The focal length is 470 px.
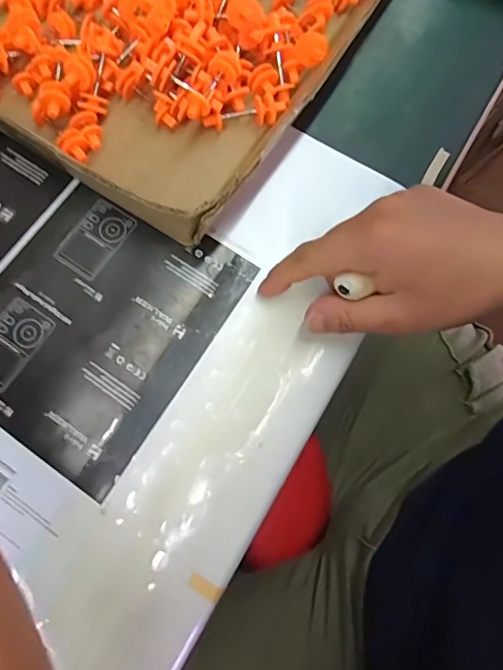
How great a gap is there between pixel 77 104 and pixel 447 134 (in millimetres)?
284

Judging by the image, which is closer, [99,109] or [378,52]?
[99,109]

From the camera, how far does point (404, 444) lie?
538 mm

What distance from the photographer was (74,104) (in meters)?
0.307

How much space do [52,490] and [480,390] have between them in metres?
0.366

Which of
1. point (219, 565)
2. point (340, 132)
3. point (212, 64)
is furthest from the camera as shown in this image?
point (340, 132)

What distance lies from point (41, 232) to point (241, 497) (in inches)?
8.67

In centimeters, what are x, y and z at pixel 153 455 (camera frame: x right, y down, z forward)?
(-6.2, 7.3, 29.1)

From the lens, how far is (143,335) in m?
0.304

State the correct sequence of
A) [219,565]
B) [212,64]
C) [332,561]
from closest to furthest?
1. [219,565]
2. [212,64]
3. [332,561]

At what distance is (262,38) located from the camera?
32.5 cm

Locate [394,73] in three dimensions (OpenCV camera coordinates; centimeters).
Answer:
(11.4, -21.4, 38.0)

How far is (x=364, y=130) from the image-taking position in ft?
1.187

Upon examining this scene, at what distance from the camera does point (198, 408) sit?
30.0cm

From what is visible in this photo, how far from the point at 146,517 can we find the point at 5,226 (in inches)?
8.50

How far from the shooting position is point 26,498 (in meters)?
0.273

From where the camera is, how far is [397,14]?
0.397 meters

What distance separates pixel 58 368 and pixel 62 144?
0.155 metres

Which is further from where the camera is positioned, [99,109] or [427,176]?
[427,176]

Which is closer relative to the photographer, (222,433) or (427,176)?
(222,433)

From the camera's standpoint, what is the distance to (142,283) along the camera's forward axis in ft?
1.021

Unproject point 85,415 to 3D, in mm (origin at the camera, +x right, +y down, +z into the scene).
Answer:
(-105, 50, 287)

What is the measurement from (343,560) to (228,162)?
331 millimetres
